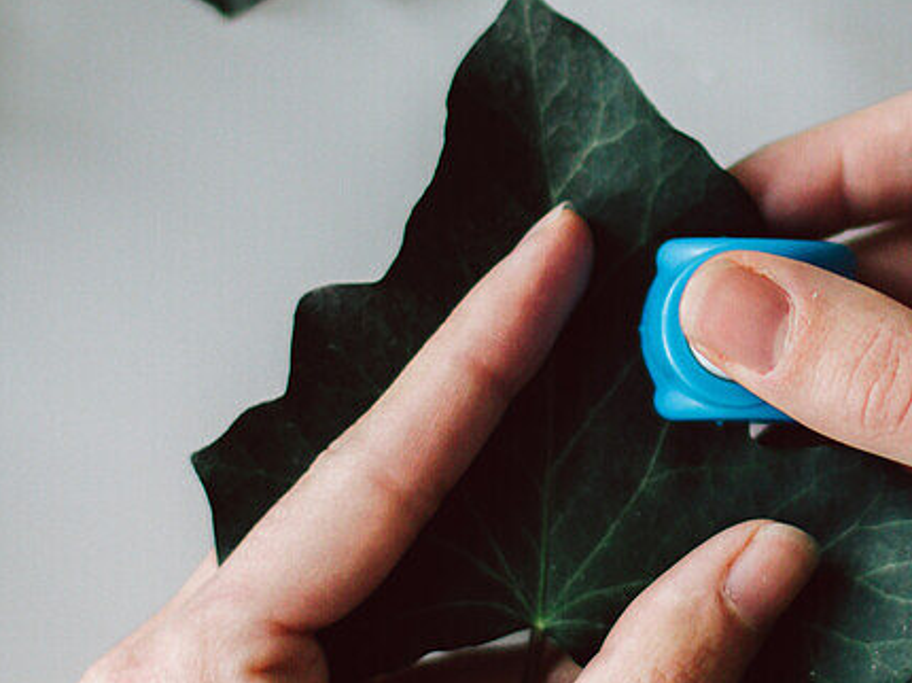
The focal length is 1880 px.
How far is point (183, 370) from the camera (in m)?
0.301
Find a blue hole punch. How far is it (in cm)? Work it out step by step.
Location: (673, 346)
Edge pixels: (660, 416), (764, 238)
Size in the image = √((764 − 660)² + (416 − 238)²) = 206 px
Physical size ≈ 2.8 cm
Distance = focal length × physical size ÷ size in the image = 1880 × 2.8 ÷ 206 = 25.6 cm
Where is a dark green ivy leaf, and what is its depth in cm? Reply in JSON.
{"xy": [588, 412], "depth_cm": 26.6}
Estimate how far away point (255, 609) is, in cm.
24.6
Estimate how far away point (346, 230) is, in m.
0.304
